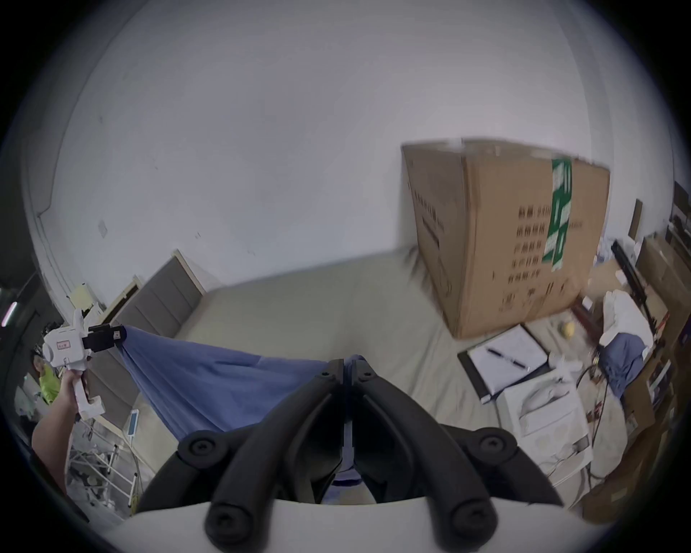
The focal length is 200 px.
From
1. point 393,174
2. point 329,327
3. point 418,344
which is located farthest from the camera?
point 393,174

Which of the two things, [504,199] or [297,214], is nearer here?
[504,199]

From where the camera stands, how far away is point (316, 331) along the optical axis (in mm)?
722

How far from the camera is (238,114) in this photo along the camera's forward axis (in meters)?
0.675

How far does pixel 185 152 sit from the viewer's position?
75.8 centimetres

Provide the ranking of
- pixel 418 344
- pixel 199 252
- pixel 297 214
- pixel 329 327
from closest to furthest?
pixel 418 344 < pixel 329 327 < pixel 297 214 < pixel 199 252

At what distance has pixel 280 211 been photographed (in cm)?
96.9

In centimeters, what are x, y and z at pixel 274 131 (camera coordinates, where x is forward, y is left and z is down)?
(74.0, 32.2, -65.8)

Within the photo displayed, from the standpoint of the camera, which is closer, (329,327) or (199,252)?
(329,327)

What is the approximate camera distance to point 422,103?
0.627 m

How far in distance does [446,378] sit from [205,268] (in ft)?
4.859

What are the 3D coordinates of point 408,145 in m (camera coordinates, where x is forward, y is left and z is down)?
(0.716, -0.265, -0.547)

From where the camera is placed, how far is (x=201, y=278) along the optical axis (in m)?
1.257

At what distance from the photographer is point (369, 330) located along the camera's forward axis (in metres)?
0.663

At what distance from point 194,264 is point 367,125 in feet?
4.482

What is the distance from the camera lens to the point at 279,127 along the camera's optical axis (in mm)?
731

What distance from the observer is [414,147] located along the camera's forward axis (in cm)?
60.8

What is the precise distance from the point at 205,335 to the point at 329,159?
1.054m

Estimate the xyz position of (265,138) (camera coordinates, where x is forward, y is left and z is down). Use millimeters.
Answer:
(758, 365, -635)

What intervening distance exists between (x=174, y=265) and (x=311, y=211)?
102.6cm

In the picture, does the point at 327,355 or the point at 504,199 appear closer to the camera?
the point at 504,199

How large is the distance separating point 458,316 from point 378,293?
1.155 feet

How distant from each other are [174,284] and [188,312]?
0.210m
